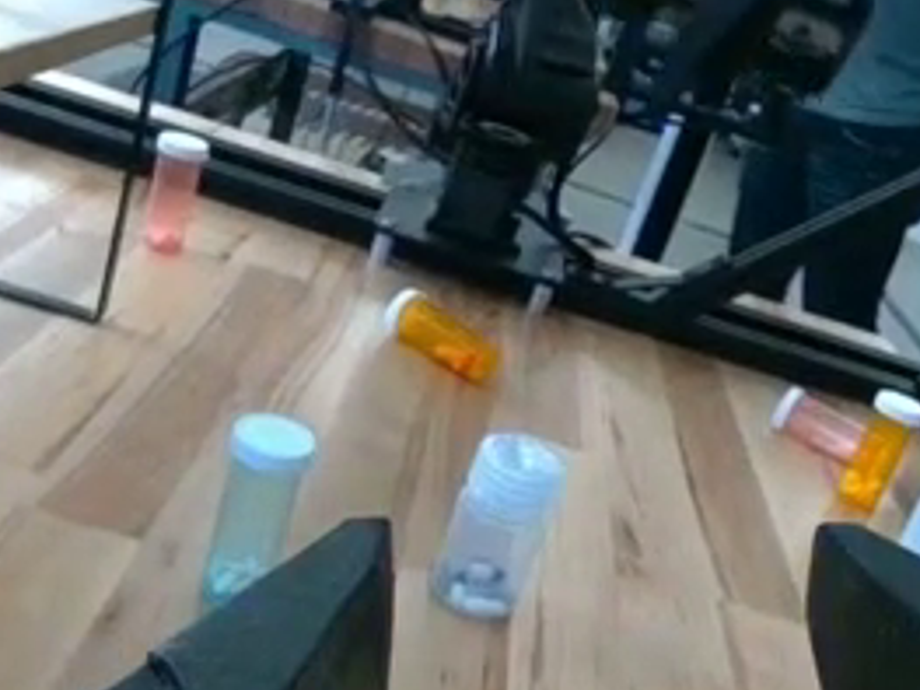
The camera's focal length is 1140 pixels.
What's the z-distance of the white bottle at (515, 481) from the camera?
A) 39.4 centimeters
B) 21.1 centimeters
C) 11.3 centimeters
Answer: A
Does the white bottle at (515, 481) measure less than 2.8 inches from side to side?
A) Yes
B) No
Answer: A
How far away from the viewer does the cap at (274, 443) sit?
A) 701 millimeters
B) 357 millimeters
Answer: B
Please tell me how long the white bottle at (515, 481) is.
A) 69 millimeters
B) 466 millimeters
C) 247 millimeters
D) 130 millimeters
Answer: A
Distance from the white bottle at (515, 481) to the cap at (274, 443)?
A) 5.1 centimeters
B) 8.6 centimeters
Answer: B
